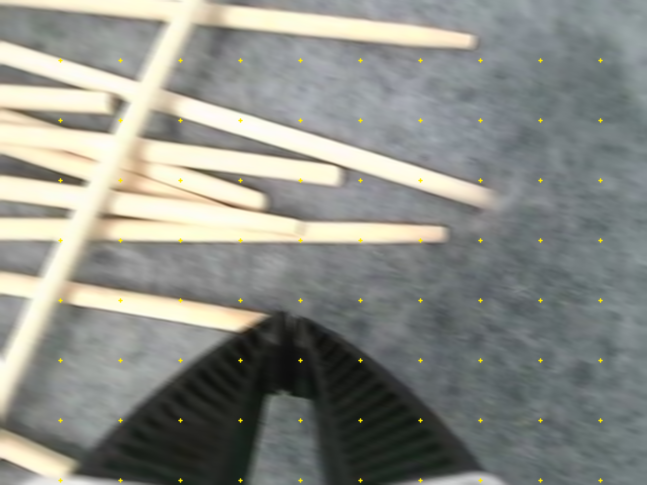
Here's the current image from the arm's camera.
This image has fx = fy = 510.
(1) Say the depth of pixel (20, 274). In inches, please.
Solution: approximately 5.1 in
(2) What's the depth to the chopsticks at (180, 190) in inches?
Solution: approximately 5.3 in
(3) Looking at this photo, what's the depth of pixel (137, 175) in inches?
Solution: approximately 5.2 in
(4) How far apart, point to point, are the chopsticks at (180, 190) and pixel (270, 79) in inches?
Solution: approximately 1.6 in
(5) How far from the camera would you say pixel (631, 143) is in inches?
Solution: approximately 5.7 in
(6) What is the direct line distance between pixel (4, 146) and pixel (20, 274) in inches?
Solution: approximately 1.3 in
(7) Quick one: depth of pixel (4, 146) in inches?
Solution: approximately 5.2 in
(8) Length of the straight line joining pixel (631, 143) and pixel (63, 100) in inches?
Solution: approximately 6.1 in
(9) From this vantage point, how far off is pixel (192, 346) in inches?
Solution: approximately 5.2 in
